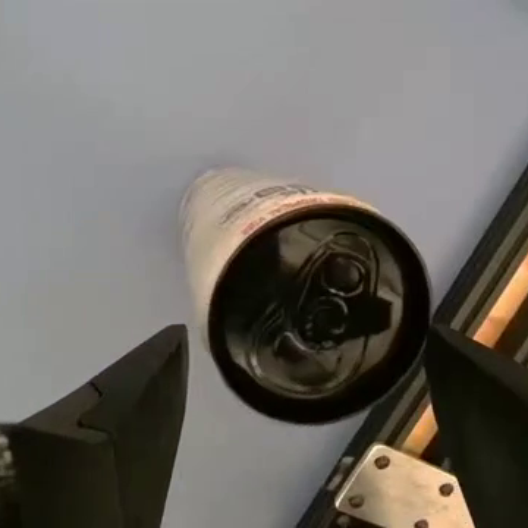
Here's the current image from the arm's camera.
Q1. camera image wise should i go up or down to be aiming at the can seen at (310, 277)
Tell me briefly.
A1. Up, in the image.

Q2. Give the horizontal offset in the image from the fingertips to the can seen at (310, 277). Tell me briefly.
A2. I'd say 2 mm left.

